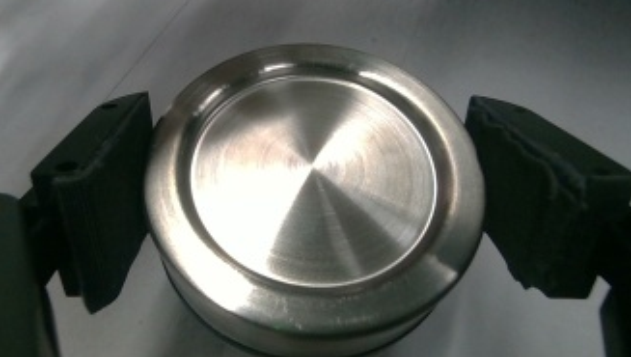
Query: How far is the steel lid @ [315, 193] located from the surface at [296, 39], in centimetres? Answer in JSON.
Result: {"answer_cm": 10}
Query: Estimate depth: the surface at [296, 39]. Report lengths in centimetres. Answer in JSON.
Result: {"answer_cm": 17}
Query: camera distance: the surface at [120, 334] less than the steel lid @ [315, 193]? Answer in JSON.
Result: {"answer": false}
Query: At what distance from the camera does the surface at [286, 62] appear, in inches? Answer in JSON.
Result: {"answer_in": 4}
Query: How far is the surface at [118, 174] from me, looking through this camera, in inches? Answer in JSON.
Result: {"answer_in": 3}
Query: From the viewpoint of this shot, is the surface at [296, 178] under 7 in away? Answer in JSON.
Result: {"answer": true}
